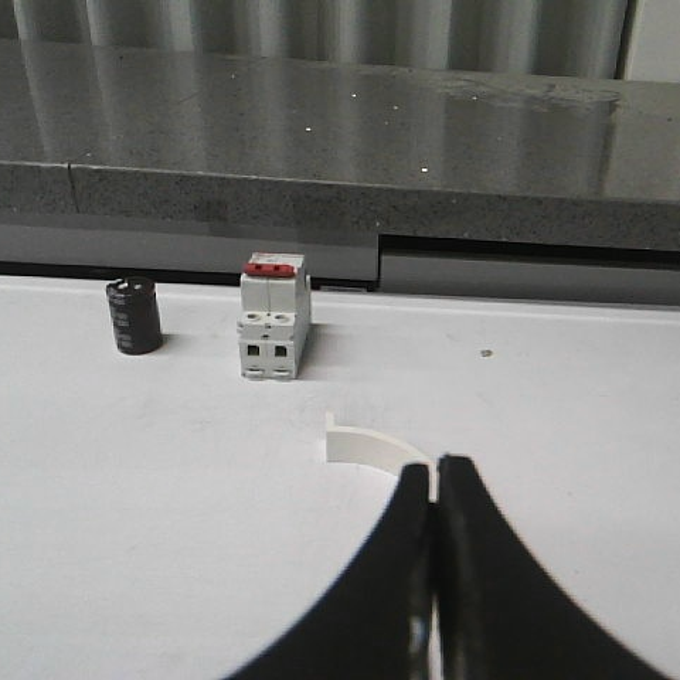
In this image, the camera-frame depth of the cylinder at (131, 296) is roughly 462 mm.
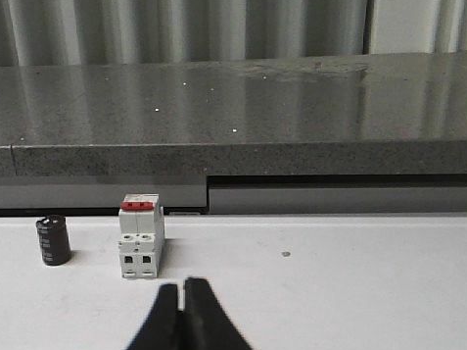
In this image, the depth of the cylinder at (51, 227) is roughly 493 mm.
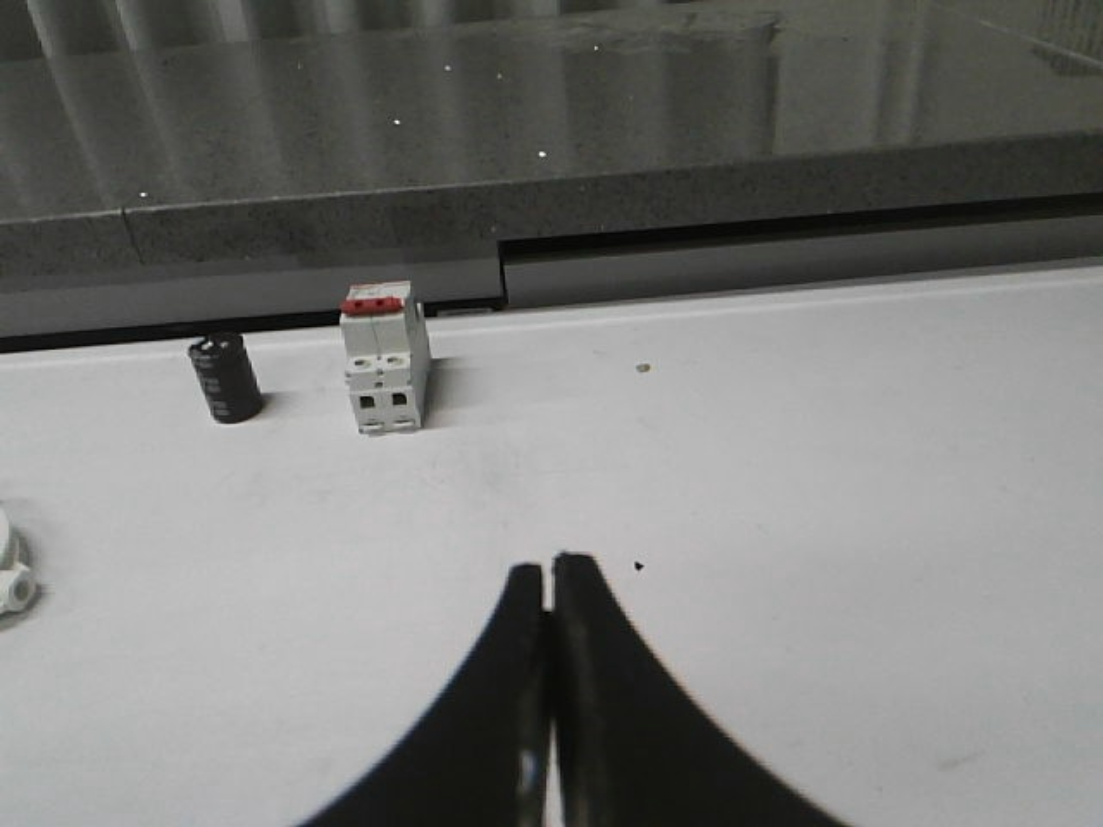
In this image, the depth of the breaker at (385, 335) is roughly 462 mm.
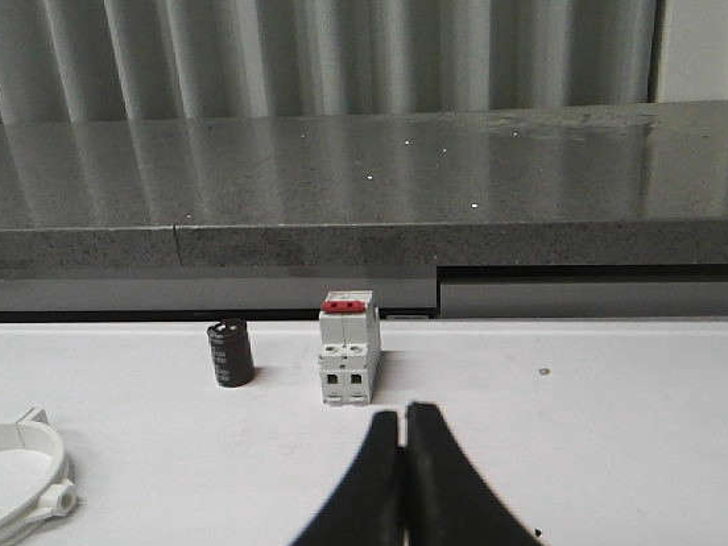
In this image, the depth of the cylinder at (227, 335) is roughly 494 mm.
